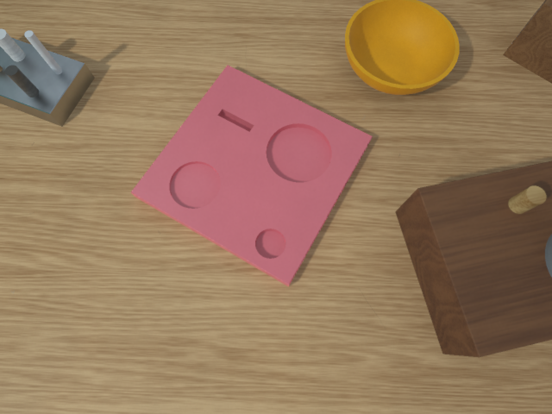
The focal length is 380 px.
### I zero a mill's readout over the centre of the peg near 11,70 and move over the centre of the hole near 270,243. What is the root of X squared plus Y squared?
8.2 in.

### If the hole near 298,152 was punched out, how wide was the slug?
1.9 in.

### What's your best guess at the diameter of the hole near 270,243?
0.8 in.

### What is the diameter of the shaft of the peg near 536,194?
0.4 in.

